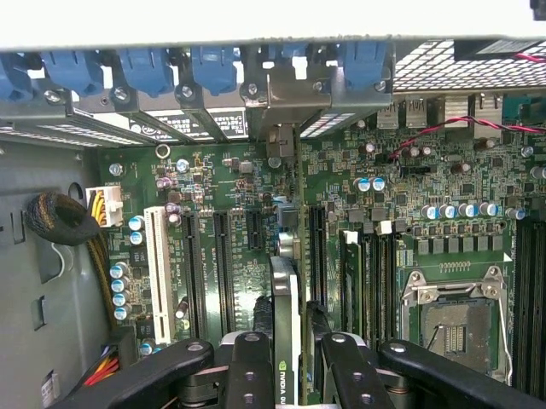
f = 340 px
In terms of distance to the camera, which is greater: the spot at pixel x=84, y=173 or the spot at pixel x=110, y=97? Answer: The spot at pixel x=84, y=173
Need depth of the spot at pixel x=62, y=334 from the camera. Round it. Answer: 0.18 m
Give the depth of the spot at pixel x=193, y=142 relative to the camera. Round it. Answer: 0.21 m
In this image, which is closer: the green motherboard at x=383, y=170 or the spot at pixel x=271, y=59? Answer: The spot at pixel x=271, y=59
